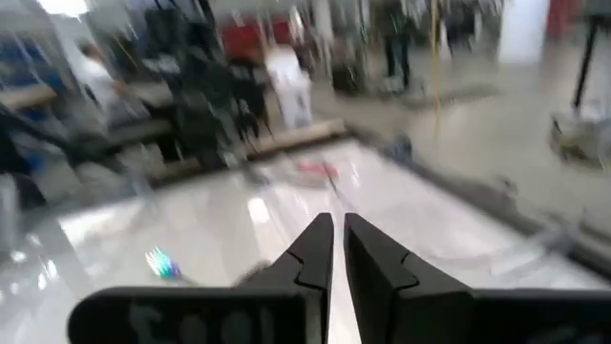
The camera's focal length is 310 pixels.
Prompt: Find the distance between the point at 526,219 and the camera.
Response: The point at 526,219 sits about 16.2 inches away.

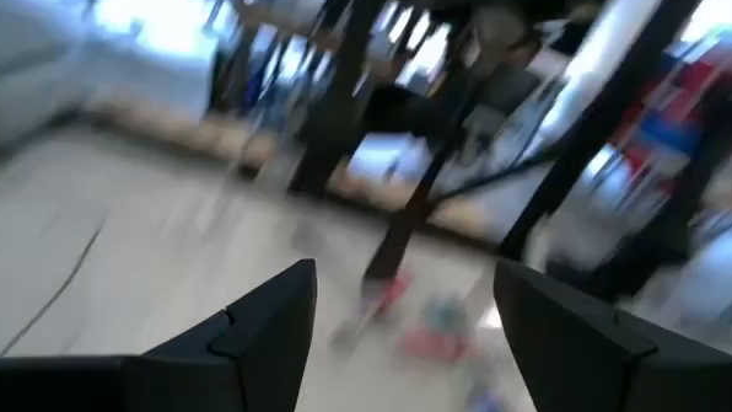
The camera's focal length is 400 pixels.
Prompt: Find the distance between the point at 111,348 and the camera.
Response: The point at 111,348 sits about 14.6 inches away.

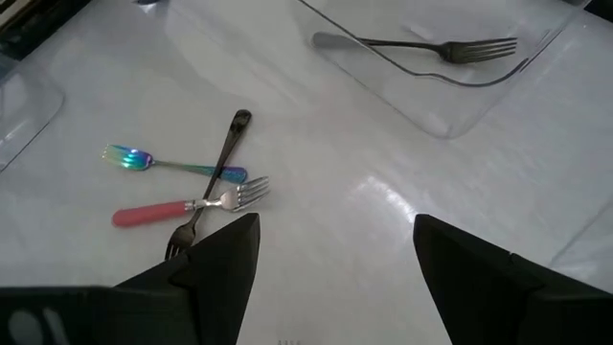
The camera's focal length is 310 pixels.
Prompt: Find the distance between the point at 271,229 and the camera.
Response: The point at 271,229 sits about 12.3 inches away.

